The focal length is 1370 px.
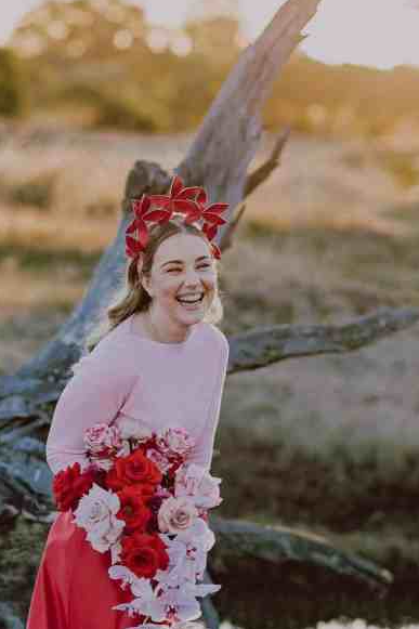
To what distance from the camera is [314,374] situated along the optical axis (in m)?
13.0

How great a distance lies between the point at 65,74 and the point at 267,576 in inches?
1588

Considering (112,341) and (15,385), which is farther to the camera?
(15,385)

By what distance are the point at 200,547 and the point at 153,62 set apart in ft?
143

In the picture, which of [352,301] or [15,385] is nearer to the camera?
[15,385]

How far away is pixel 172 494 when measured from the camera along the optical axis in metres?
4.13

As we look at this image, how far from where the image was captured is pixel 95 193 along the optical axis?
19.1 m

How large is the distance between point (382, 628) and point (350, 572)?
0.81 metres

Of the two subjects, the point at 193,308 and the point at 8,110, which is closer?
the point at 193,308

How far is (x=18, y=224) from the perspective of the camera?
17069mm

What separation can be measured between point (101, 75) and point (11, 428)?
38.9 metres

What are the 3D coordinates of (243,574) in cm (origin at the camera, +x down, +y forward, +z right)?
(162, 852, 21)

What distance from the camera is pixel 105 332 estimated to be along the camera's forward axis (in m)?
4.51

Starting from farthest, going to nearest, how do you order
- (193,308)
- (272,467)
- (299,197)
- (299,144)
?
(299,144), (299,197), (272,467), (193,308)

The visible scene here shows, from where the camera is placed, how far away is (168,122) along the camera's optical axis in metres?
36.1

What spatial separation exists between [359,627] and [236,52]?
44.9 metres

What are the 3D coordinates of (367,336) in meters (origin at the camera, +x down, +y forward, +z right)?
(0.11, 6.66, 0.76)

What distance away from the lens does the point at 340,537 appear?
9127 millimetres

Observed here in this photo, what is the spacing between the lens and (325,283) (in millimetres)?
15638

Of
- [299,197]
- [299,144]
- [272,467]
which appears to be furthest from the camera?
[299,144]

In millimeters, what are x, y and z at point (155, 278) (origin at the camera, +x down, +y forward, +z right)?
(-106, 4108, -162)

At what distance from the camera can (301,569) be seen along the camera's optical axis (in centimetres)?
868

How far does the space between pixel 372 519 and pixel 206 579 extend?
274 cm
